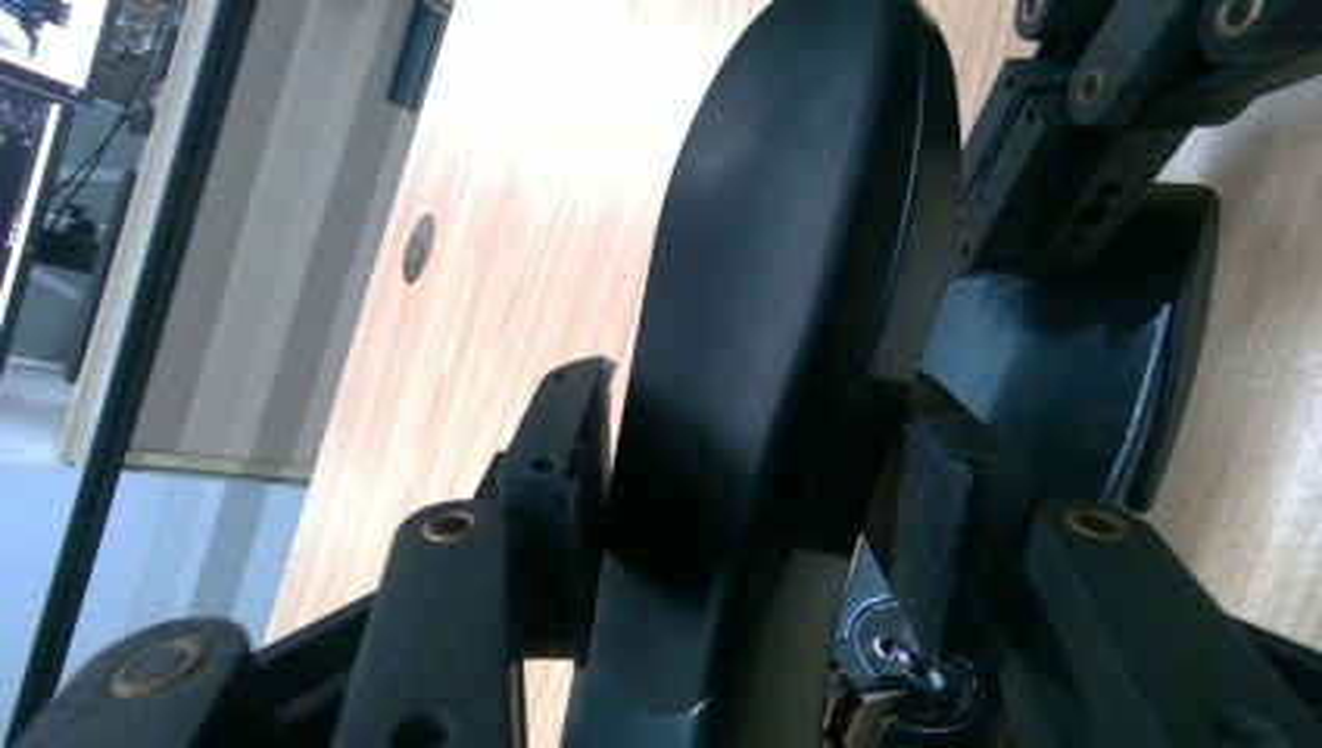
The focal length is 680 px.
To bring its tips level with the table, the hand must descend 7.5 centimetres.
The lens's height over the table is 15.7 centimetres.
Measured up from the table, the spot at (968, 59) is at 0.0 centimetres.
